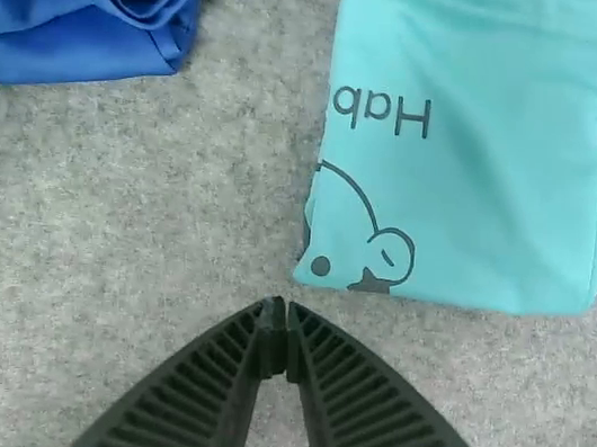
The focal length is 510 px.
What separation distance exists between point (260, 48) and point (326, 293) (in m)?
0.132

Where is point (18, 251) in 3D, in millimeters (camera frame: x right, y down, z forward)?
(-139, 14, 256)

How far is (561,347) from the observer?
0.971 ft

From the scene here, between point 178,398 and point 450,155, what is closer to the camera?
point 178,398

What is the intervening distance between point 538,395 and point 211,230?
0.692 feet

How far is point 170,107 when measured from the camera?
0.259 meters

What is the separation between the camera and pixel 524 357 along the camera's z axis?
0.964 ft

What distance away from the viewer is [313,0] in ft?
0.863

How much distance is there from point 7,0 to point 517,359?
0.318m

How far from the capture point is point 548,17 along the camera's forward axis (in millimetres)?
235

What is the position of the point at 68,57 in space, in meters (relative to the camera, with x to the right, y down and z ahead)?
(-0.110, -0.079, 0.248)

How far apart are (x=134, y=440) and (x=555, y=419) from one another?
28.9 cm

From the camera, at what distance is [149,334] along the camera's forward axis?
26.7 cm

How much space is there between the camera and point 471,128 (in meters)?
0.241

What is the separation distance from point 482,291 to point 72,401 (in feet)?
0.705

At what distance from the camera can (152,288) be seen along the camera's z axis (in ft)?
0.869

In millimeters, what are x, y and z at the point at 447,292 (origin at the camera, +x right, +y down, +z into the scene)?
(73, 34, 251)

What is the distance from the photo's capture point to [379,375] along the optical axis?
101 mm

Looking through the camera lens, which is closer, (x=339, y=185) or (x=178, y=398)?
(x=178, y=398)

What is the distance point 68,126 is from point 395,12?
0.548 ft
